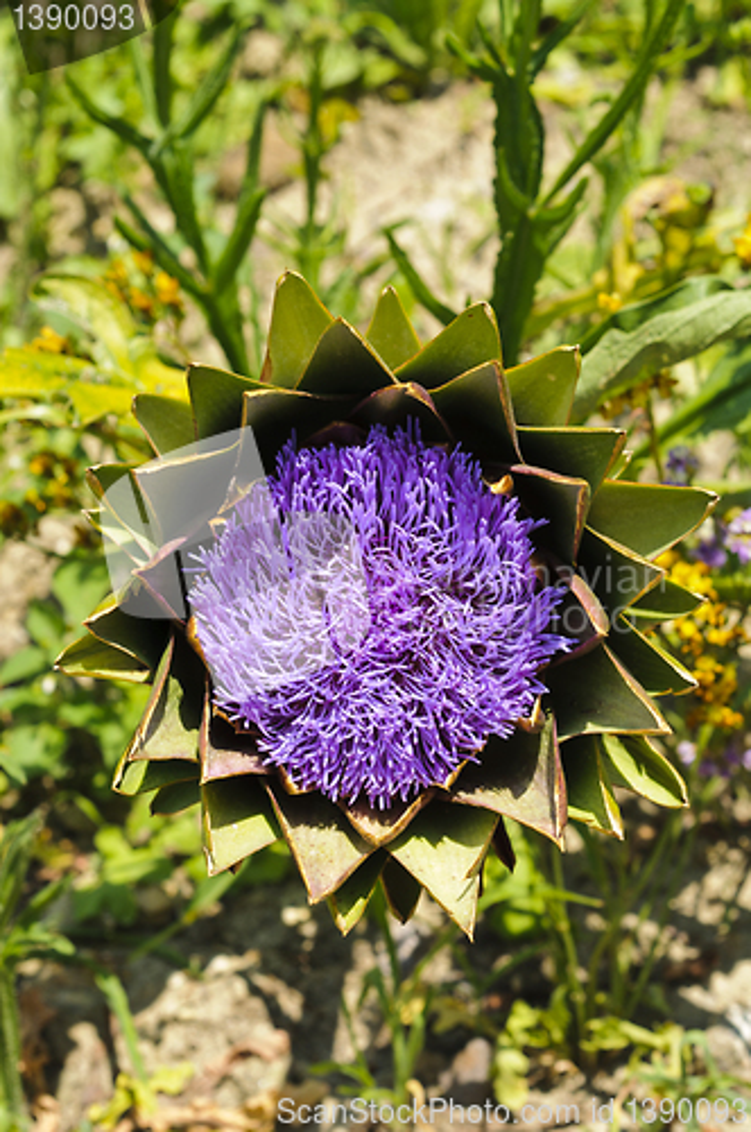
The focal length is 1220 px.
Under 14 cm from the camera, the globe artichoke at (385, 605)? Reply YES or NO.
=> NO
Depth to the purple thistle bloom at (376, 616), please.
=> 26.4 cm
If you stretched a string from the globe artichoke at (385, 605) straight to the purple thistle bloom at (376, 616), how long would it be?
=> 0.3 cm
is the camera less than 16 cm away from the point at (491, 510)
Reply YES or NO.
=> NO
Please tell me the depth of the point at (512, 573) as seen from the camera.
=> 25.9 cm
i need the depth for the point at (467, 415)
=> 26.1 cm
